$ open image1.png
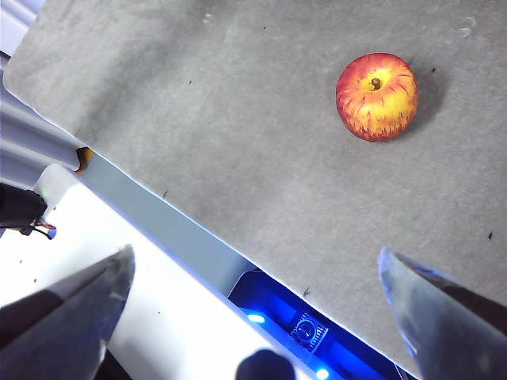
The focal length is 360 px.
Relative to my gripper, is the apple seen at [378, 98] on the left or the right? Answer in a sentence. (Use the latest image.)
Measured against the claw, the apple seen at [378, 98] lies right.
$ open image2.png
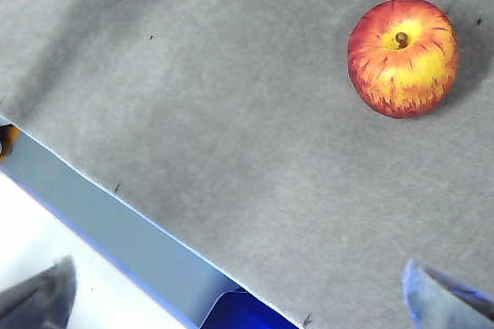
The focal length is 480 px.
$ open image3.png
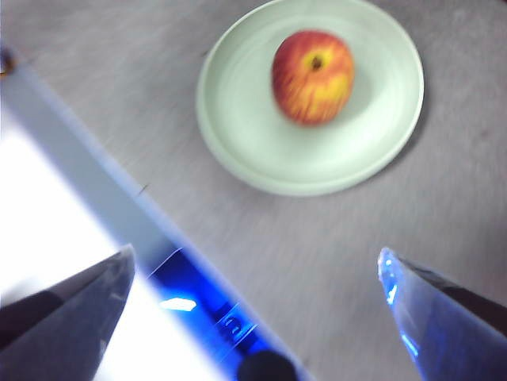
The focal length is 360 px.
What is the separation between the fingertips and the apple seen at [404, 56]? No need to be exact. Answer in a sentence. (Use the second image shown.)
The gap from the gripper tips to the apple seen at [404, 56] is around 216 millimetres.
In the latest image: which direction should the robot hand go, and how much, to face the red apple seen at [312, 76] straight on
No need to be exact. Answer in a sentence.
Aiming the tool tip at the red apple seen at [312, 76] without moving forward requires 41 millimetres right and 54 millimetres up.
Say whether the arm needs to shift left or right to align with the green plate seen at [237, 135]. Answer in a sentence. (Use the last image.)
The side of the gripper that the green plate seen at [237, 135] is on is the left.
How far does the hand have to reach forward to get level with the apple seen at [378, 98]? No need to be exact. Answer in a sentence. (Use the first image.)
The forward distance from the fingertips along the approach axis to the apple seen at [378, 98] is 189 millimetres.
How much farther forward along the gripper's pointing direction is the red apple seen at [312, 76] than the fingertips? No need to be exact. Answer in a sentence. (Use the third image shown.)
Projected onto the approach axis, the distance from the fingertips to the red apple seen at [312, 76] comes to 170 millimetres.
